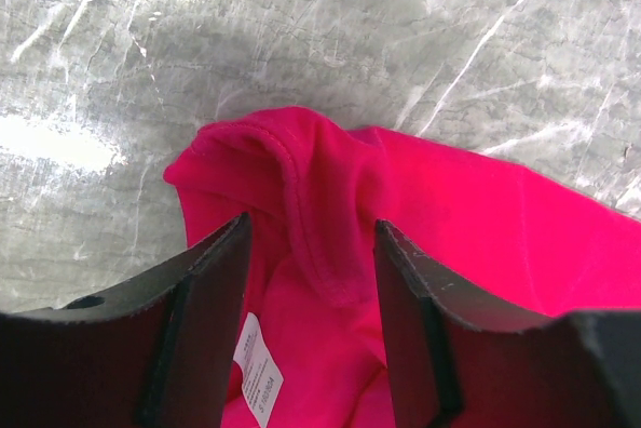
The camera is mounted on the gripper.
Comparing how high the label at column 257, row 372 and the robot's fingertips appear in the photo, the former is lower.
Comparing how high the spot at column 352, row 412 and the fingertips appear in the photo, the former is lower.
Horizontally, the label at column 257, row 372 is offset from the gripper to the left.
